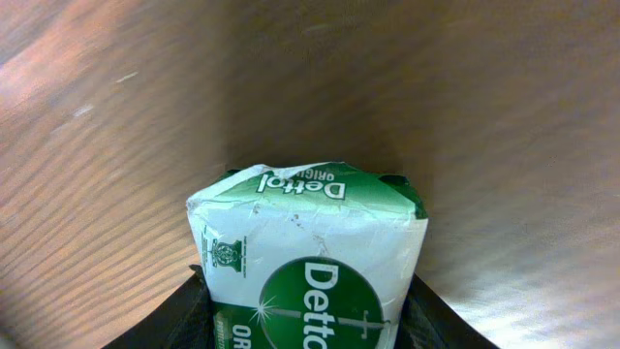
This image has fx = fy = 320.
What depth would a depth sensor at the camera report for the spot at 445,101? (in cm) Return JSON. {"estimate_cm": 8}
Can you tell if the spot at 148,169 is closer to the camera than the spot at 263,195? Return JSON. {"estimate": false}
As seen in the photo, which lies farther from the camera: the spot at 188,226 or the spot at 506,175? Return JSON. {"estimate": "spot at 188,226"}
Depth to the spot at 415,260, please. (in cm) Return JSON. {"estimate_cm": 7}
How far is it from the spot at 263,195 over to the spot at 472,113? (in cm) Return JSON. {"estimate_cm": 6}
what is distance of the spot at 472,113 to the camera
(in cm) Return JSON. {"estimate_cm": 8}
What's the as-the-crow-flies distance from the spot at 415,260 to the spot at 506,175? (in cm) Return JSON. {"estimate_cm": 4}
